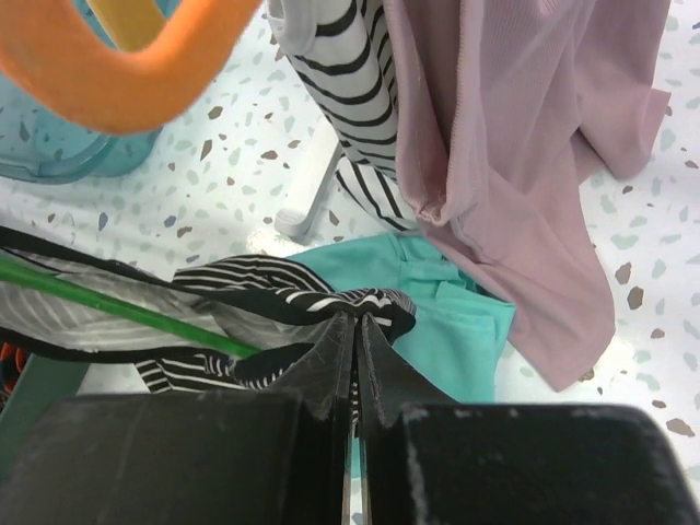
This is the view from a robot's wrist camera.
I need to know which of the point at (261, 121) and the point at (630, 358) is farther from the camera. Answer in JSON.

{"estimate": "point at (261, 121)"}

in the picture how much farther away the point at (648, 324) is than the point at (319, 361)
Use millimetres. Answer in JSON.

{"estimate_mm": 269}

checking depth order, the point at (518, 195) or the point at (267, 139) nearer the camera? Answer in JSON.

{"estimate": "point at (518, 195)"}

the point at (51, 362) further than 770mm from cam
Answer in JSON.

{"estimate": false}

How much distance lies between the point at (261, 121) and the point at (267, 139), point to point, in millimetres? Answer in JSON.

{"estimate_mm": 23}

